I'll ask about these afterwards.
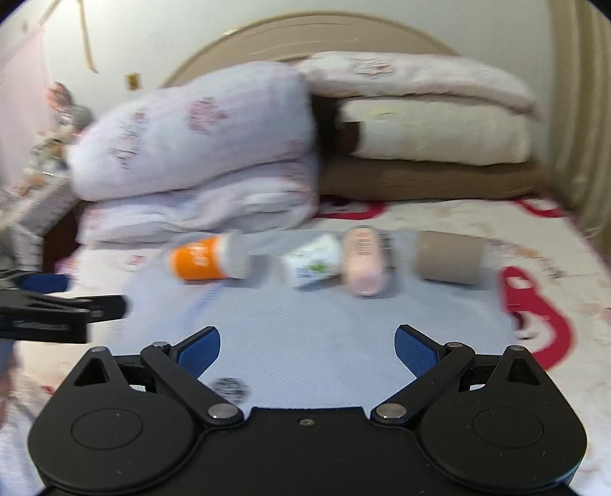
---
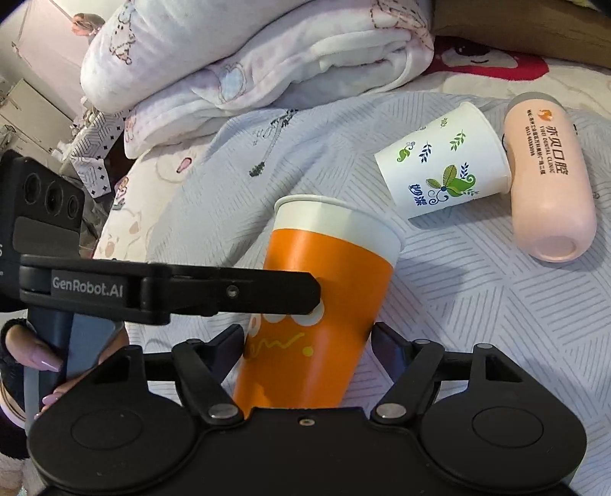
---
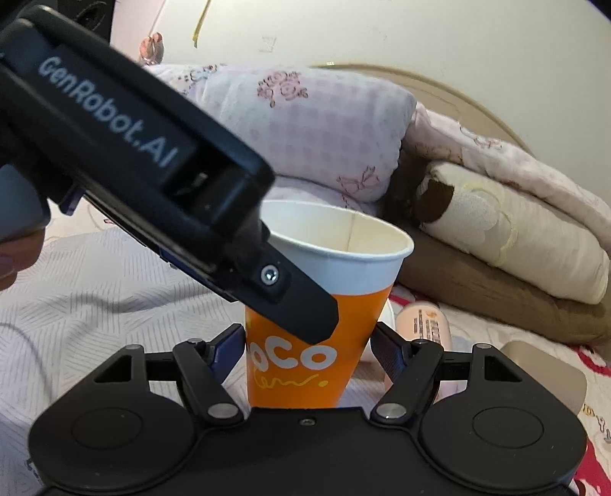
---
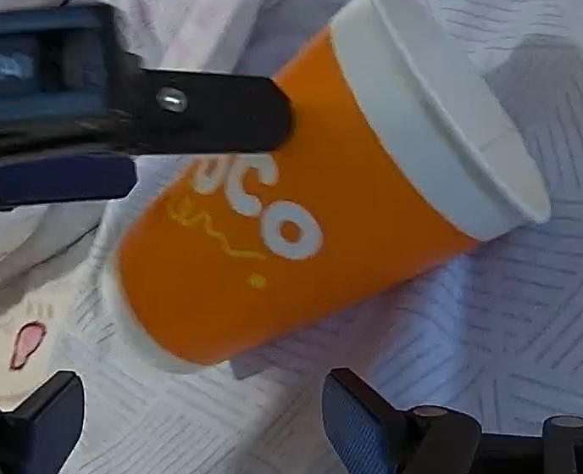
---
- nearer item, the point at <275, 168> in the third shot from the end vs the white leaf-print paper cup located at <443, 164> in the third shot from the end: the white leaf-print paper cup located at <443, 164> in the third shot from the end
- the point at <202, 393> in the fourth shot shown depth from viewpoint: 9.3 in
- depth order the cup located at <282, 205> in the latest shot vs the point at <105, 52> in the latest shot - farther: the cup located at <282, 205> in the latest shot
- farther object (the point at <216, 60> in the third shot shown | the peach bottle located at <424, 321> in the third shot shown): the point at <216, 60> in the third shot shown
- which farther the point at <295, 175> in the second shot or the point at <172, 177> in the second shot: the point at <172, 177> in the second shot
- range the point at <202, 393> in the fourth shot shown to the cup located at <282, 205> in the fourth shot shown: 4.1 in
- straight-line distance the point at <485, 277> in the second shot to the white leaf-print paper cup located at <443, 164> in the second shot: 3.0 in
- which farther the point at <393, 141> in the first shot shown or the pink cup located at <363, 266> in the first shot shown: the point at <393, 141> in the first shot shown
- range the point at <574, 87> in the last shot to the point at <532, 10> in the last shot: 1.8 in
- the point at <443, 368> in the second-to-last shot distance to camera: 3.3 in
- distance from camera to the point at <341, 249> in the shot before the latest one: 6.1 in
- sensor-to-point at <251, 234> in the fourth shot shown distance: 6.7 in
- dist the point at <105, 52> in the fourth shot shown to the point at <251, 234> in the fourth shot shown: 3.1 in
